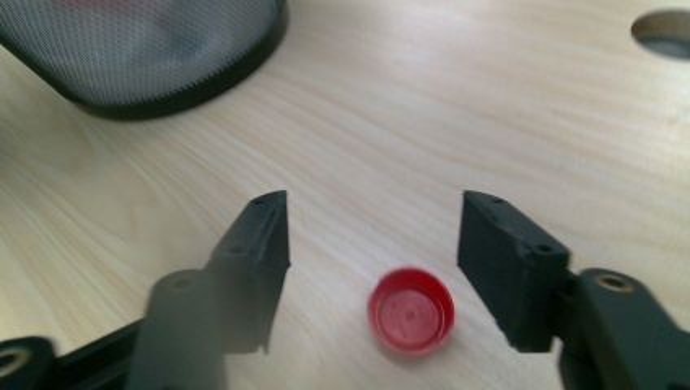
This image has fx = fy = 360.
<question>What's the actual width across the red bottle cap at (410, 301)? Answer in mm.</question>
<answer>33 mm</answer>
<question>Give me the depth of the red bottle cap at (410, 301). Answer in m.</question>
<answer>0.148 m</answer>
